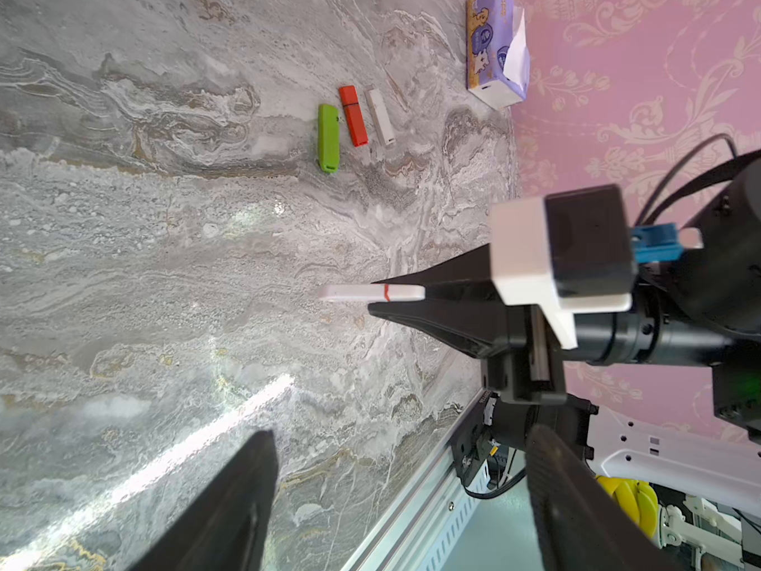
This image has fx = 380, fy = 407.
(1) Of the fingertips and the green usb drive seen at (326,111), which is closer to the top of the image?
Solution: the green usb drive seen at (326,111)
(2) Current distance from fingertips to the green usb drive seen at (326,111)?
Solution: 30.5cm
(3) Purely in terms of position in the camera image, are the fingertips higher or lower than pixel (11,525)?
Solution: higher
